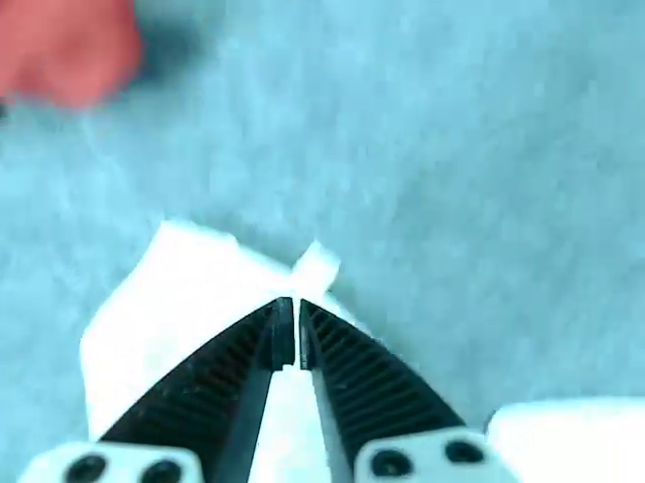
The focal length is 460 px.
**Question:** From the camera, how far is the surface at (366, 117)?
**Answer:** 17.0 cm

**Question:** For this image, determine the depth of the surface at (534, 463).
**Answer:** 22.2 cm

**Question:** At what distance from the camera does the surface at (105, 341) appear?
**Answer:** 18.9 cm

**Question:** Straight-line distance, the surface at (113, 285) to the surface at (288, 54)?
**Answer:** 11.1 cm

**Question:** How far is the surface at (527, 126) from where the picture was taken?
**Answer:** 17.5 cm

